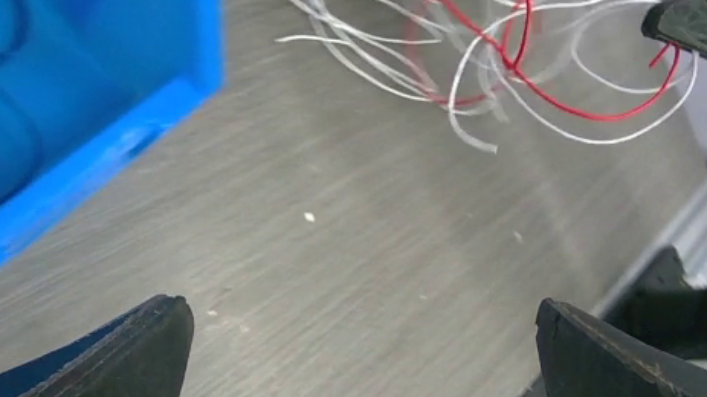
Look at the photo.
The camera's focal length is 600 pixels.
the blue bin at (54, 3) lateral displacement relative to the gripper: Left 14.2 cm.
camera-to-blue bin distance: 27.2 cm.
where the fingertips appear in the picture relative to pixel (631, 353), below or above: Above.
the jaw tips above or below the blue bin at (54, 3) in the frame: Below.
